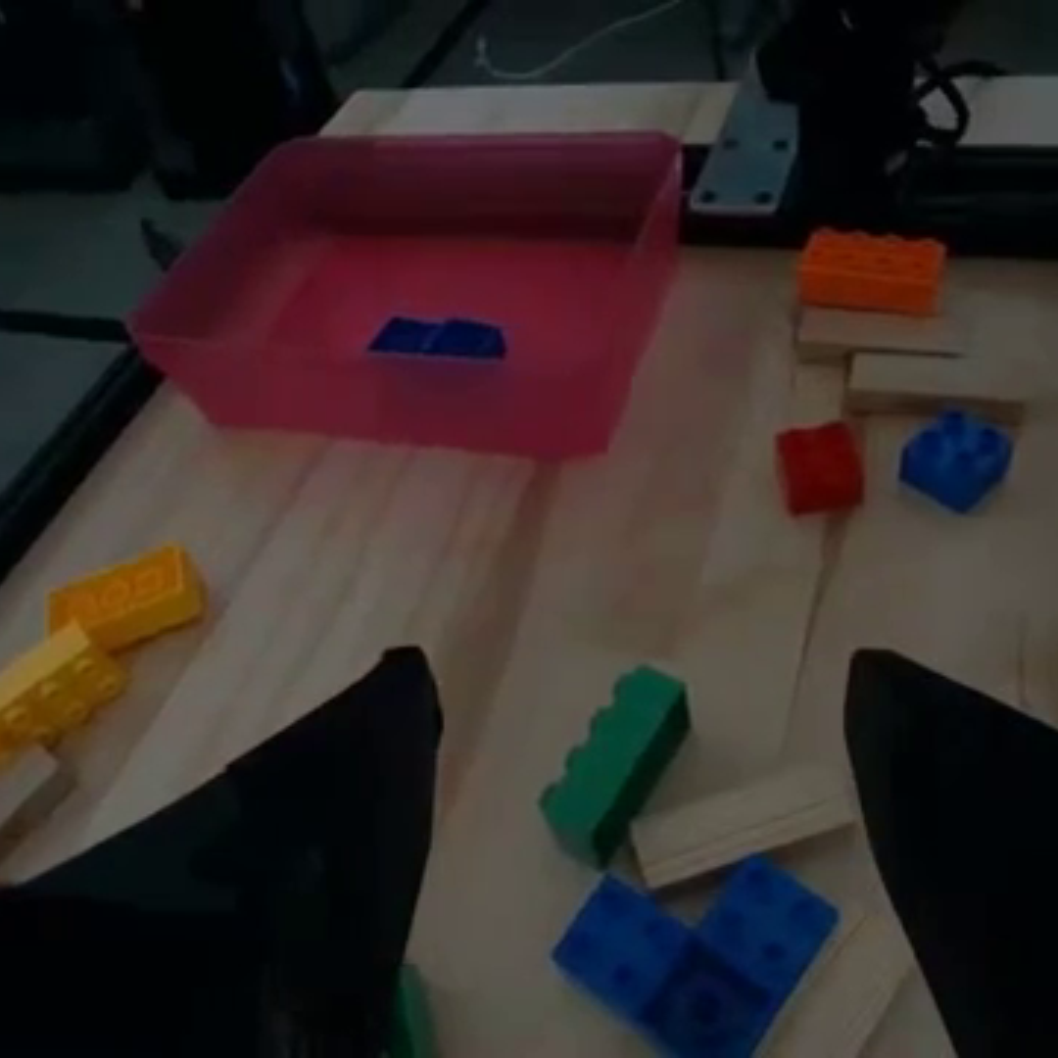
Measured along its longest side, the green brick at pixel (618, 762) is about 6.7 centimeters.
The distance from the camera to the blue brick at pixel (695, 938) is 28.8 centimeters.
